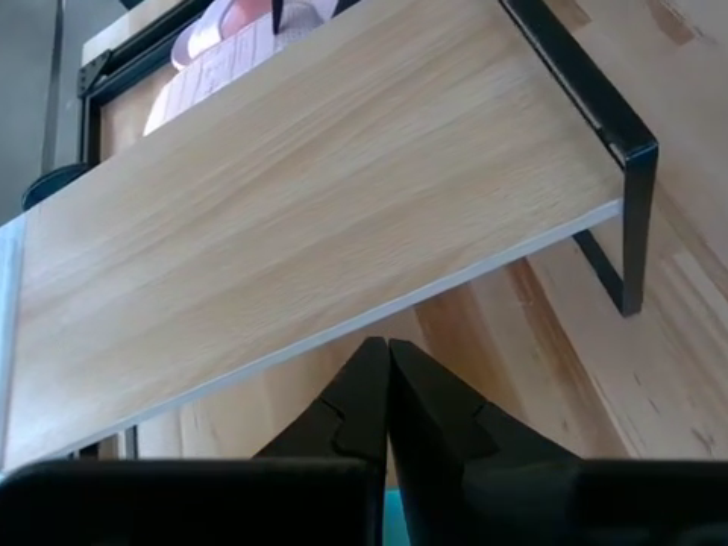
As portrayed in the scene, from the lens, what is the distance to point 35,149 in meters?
2.656

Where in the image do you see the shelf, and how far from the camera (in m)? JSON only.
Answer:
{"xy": [285, 197], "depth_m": 0.263}

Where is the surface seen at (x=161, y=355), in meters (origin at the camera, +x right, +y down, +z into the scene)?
(-0.108, 0.044, 0.259)

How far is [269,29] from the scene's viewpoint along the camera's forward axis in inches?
18.44

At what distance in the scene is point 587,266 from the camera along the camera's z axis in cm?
33.3

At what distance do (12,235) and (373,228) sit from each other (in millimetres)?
304

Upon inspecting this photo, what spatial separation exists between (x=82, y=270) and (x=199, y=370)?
0.420 ft

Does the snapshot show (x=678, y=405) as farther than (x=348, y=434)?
Yes

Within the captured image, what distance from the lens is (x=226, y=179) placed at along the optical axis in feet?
0.945

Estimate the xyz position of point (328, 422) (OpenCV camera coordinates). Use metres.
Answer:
(-0.005, 0.020, 0.065)

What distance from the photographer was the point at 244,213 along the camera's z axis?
0.272 meters

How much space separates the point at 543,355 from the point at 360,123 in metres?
0.188

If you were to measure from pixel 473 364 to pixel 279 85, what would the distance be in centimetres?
22.1

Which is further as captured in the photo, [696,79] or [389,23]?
[696,79]

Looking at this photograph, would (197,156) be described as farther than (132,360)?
Yes

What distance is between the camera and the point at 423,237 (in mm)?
216

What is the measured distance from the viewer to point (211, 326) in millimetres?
252

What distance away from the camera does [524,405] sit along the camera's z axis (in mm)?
314
